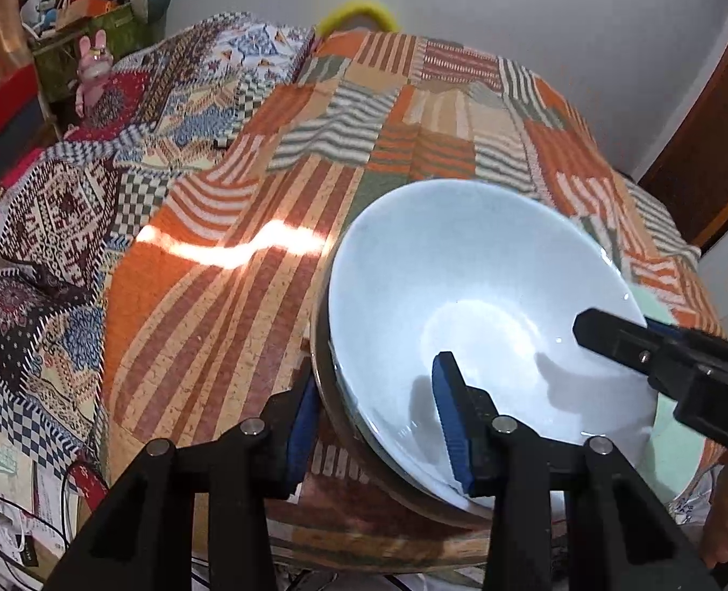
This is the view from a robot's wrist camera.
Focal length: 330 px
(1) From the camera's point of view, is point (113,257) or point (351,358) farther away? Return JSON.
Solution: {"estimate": "point (113,257)"}
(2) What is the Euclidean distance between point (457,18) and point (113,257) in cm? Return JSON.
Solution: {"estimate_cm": 153.4}
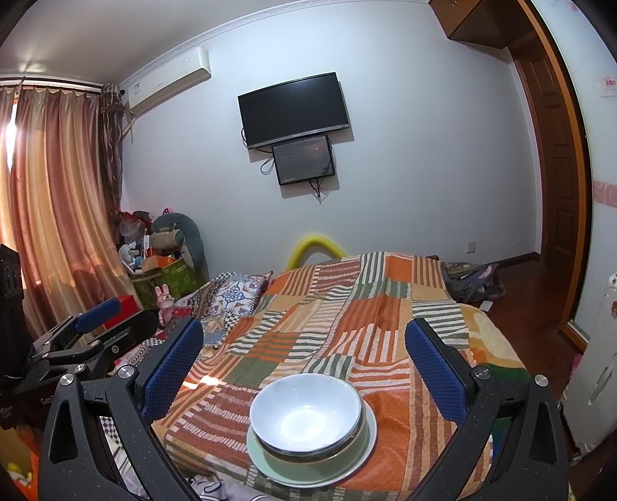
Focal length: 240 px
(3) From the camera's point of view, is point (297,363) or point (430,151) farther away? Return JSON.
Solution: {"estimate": "point (430,151)"}
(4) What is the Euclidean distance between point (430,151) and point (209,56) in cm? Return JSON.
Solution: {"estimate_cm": 193.1}
